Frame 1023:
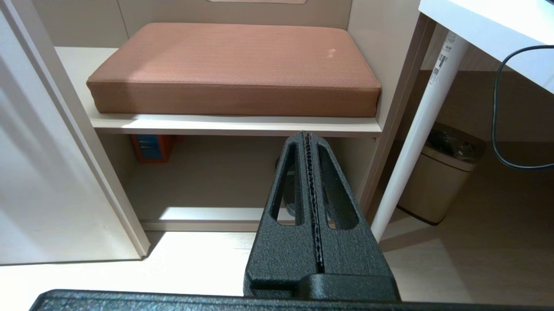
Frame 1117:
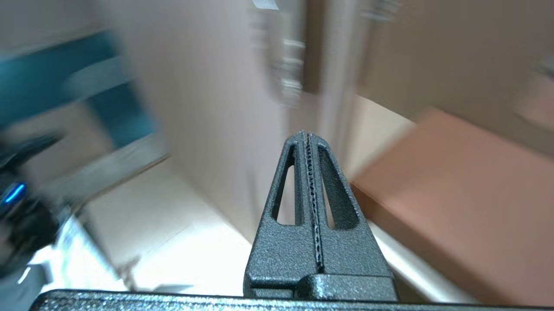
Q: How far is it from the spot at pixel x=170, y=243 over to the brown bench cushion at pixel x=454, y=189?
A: Around 1.03 metres.
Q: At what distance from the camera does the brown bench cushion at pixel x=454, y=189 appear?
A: Around 0.64 metres.
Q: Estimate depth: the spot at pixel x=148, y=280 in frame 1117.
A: Around 1.07 metres.
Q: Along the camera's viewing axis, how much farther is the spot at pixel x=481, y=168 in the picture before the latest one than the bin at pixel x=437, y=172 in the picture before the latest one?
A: Around 0.30 metres.
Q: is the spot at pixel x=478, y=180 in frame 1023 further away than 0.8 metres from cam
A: Yes.
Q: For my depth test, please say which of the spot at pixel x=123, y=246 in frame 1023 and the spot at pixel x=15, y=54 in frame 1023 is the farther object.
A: The spot at pixel x=123, y=246 in frame 1023.
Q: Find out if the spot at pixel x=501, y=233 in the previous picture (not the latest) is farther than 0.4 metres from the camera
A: Yes.
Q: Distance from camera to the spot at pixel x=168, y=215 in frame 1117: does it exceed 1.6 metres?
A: No.
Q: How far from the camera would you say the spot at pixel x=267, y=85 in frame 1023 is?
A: Around 0.63 metres.
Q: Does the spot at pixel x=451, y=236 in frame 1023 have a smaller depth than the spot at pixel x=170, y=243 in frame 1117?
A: Yes.
